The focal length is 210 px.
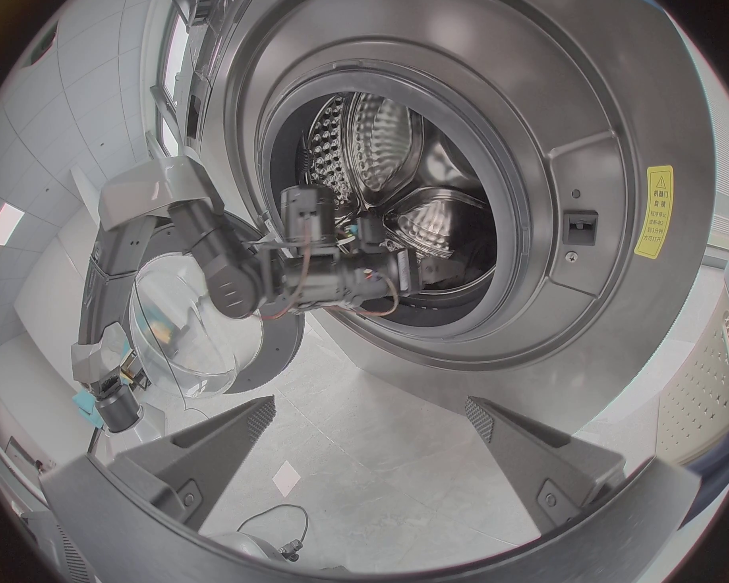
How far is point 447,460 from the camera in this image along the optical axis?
362mm

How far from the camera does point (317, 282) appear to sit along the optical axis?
0.671 ft

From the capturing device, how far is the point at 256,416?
0.076 meters

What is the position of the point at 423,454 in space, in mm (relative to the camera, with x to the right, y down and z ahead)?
(139, 384, 395)

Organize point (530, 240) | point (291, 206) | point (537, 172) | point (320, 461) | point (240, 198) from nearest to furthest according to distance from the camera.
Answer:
point (537, 172), point (530, 240), point (291, 206), point (240, 198), point (320, 461)

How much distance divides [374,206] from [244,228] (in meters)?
0.346

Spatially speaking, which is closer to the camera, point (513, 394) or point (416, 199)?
point (513, 394)

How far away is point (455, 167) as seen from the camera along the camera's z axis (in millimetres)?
340

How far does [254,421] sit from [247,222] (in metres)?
0.344

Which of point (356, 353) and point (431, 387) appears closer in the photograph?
point (431, 387)

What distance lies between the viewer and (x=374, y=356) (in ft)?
1.516

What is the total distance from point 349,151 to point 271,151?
330 mm

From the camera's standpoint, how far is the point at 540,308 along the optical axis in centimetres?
13.7

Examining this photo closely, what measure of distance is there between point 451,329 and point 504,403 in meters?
0.184

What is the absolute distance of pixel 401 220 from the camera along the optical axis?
0.527m

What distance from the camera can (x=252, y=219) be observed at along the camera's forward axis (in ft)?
1.104

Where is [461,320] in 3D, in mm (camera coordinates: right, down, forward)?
(107, 32, 212)
